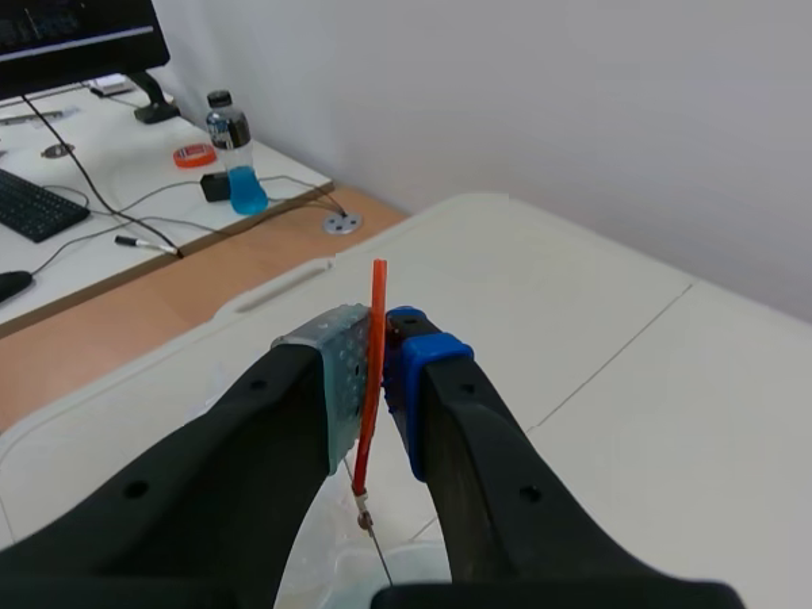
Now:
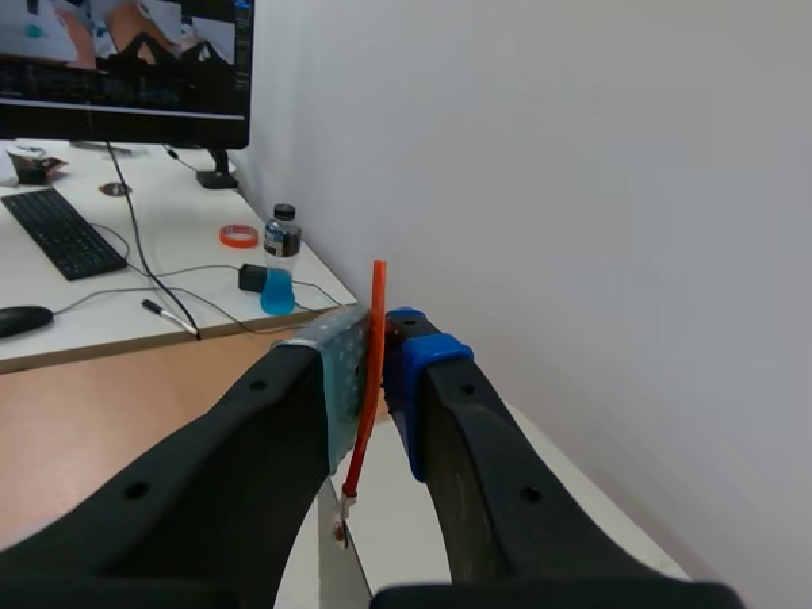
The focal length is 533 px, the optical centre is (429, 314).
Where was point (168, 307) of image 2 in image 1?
[142, 237]
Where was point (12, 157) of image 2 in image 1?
out of view
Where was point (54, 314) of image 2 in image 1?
[33, 274]
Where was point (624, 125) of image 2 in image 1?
out of view
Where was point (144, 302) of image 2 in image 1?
[116, 239]
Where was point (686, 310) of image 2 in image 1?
[656, 22]
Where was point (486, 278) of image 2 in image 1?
[443, 91]
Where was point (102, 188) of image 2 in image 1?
[43, 154]
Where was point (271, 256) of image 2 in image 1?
[223, 152]
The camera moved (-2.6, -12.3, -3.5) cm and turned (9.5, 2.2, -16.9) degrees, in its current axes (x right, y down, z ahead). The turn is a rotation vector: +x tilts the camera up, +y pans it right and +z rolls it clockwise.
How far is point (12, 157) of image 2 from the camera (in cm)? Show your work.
Match in image 1: out of view, so can't triangulate
Depth by eye ≈ 130.3 cm
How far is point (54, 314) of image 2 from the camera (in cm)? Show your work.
Match in image 1: (33, 274)
Lens distortion: too large to triangulate
Depth by eye ≈ 92.5 cm
